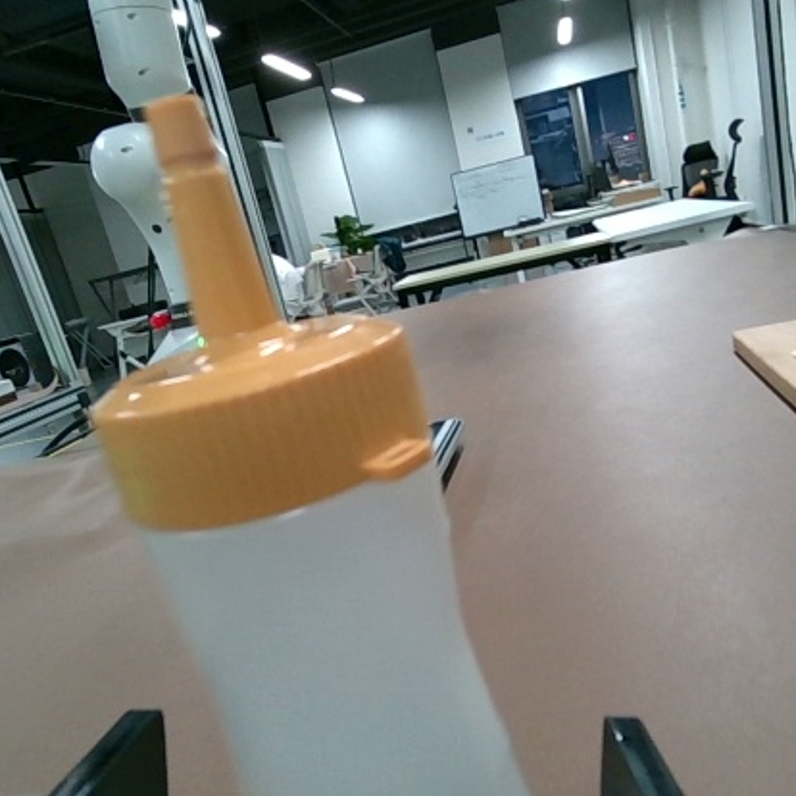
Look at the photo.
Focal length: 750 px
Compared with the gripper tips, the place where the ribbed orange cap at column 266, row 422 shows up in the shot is higher.
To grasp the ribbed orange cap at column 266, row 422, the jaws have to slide left.
